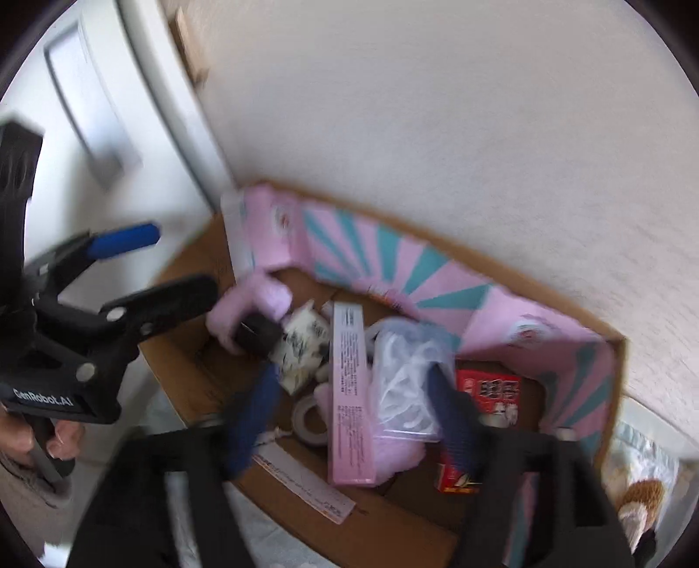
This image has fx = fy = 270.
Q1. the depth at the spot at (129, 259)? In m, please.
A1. The depth is 0.234 m.

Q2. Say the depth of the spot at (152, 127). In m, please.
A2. The camera is 0.179 m from the spot at (152, 127).

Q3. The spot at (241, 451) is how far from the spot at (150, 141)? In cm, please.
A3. About 30.5 cm.

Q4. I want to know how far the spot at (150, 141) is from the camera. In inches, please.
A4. It's roughly 7.3 in from the lens.

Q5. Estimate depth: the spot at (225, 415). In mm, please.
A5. It's about 75 mm away.

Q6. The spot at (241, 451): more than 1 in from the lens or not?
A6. Yes.

